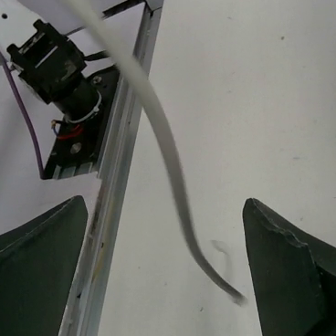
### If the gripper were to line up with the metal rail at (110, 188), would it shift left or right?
left

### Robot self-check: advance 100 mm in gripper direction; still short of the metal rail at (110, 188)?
yes

